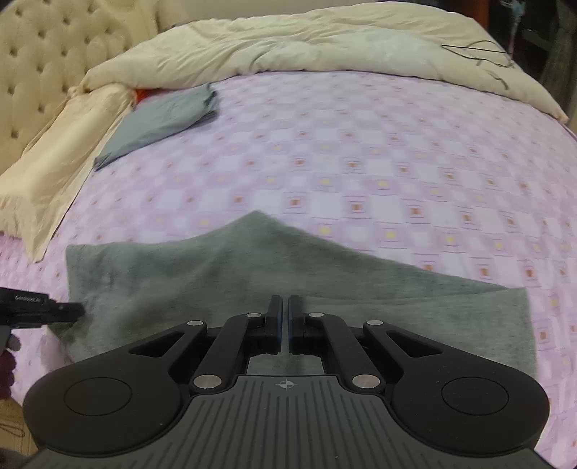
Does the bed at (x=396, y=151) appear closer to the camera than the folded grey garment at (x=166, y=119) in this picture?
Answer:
Yes
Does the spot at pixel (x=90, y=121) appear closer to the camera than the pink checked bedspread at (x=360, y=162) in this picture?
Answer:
No
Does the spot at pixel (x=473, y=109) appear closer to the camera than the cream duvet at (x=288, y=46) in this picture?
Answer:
Yes
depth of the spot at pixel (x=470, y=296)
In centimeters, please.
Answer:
Roughly 22.9 centimeters.
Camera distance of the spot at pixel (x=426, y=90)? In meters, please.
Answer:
That's 0.518 meters.
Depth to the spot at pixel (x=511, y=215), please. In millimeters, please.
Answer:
Looks like 282 millimeters.
